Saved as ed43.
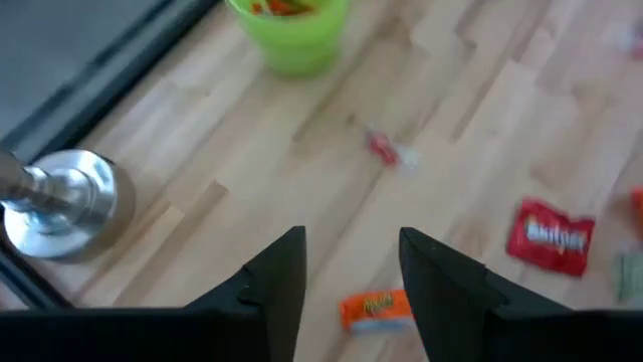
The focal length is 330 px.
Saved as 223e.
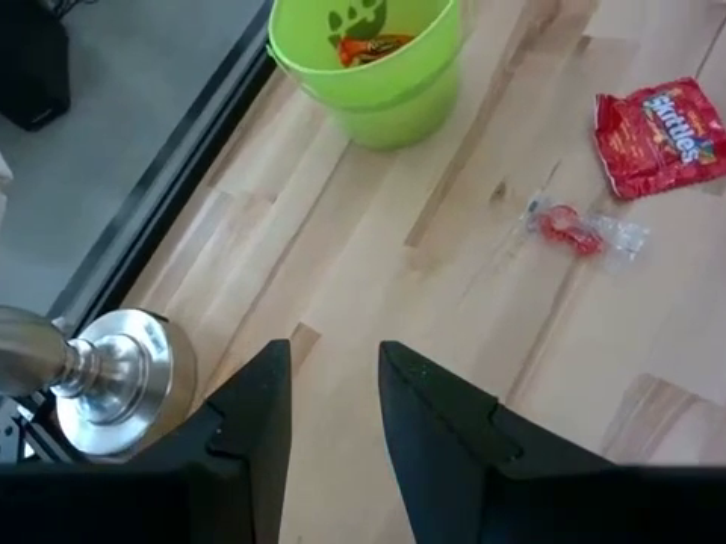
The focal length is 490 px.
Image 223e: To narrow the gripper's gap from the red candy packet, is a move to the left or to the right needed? Right
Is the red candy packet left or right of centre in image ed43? Right
